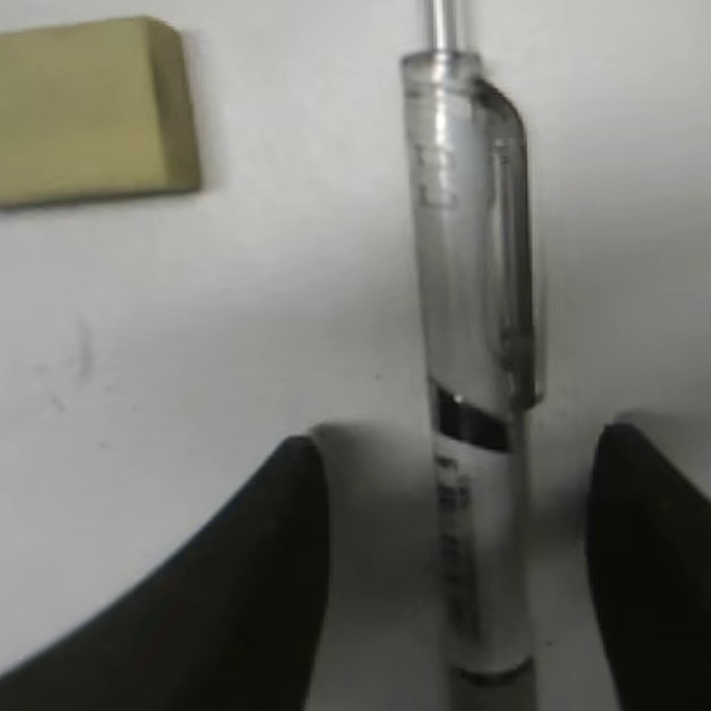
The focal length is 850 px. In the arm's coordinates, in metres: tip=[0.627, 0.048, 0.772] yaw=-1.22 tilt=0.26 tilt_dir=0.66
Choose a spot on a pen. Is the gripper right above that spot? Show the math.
Pen: at (477, 373)
Where the gripper would land: (461, 500)
Offset right in the picture ≈ 0.002 m
Offset up in the picture ≈ 0.021 m
Picture right, in the arm's axes = (cos(yaw), sin(yaw)) = (cos(-1.22), sin(-1.22)) = (0.344, -0.939)
Picture up, in the arm's axes = (-sin(yaw), cos(yaw)) = (0.939, 0.344)
Move = offset right * picture right + offset up * picture up = 0.002 * (0.344, -0.939) + 0.021 * (0.939, 0.344) = (0.020, 0.005) m
Target = tip + move = (0.627, 0.048) + (0.020, 0.005) = (0.647, 0.053) m
Length of the move = sqrt(0.020^2 + 0.005^2) = 0.021 m
Lined up (within 0.02 m)? 0.021 >= 0.02, so no
